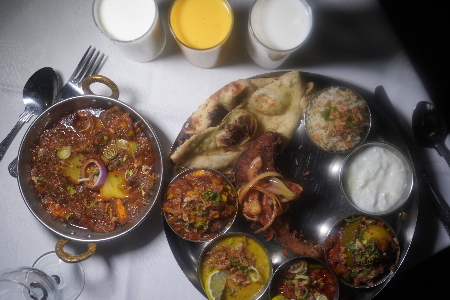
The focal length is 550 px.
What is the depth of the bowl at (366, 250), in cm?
69.3
